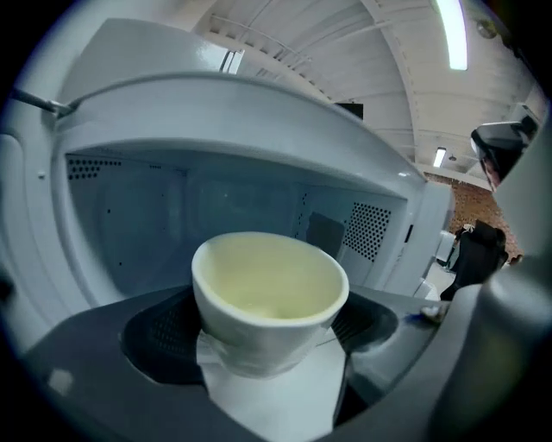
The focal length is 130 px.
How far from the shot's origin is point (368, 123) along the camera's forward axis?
2.504 metres

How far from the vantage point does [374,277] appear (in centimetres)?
13.9

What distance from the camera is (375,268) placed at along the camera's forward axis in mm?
138
